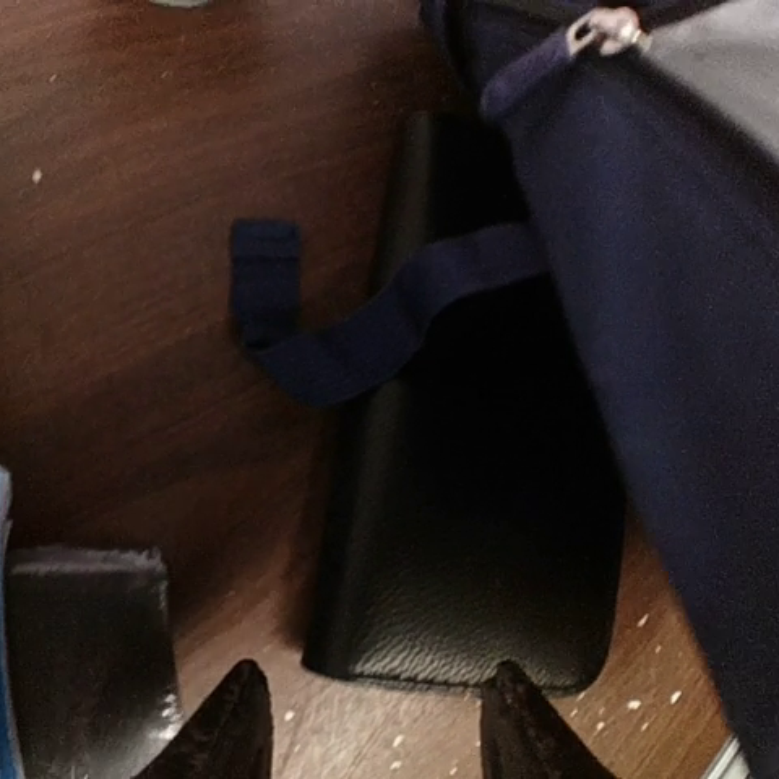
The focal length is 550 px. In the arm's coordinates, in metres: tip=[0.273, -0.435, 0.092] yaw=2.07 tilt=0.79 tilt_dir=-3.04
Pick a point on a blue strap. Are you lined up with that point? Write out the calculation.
Blue strap: pixel (330, 365)
Where the gripper would land if lowered straight down: (285, 634)
Offset right in the image ≈ 0.006 m
Offset up in the image ≈ 0.084 m
Image right, in the arm's axes = (cos(yaw), sin(yaw)) = (cos(2.07), sin(2.07)) = (-0.479, 0.878)
Image up, in the arm's axes = (-sin(yaw), cos(yaw)) = (-0.878, -0.479)
Move = offset right · image right + offset up · image up = 0.006 · (-0.479, 0.878) + 0.084 · (-0.878, -0.479) = (-0.077, -0.035) m
Goal = tip + move = (0.273, -0.435) + (-0.077, -0.035) = (0.196, -0.470) m
Length of the move = √((-0.077)² + (-0.035)²) = 0.085 m
Lined up (within 0.02 m)? 0.085 ≥ 0.02, so no
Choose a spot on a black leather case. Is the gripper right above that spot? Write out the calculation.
Black leather case: pixel (474, 534)
Where the gripper would land if lowered straight down: (285, 634)
Offset right in the image ≈ 0.051 m
Offset up in the image ≈ 0.033 m
Image right, in the arm's axes = (cos(yaw), sin(yaw)) = (cos(2.07), sin(2.07)) = (-0.479, 0.878)
Image up, in the arm's axes = (-sin(yaw), cos(yaw)) = (-0.878, -0.479)
Move = offset right · image right + offset up · image up = 0.051 · (-0.479, 0.878) + 0.033 · (-0.878, -0.479) = (-0.053, 0.029) m
Goal = tip + move = (0.273, -0.435) + (-0.053, 0.029) = (0.220, -0.406) m
Length of the move = √((-0.053)² + 0.029²) = 0.060 m
Lined up (within 0.02 m)? 0.060 ≥ 0.02, so no
